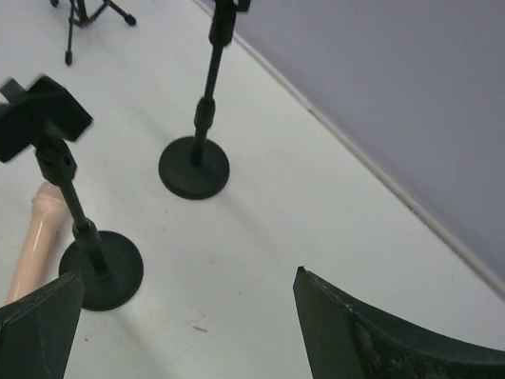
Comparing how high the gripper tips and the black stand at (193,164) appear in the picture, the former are lower.
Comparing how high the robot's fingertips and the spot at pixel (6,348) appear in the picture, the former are higher.
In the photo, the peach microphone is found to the left of the gripper.
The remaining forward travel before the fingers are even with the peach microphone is 25.4 centimeters.
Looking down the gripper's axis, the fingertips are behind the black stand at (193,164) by 36.0 centimeters.
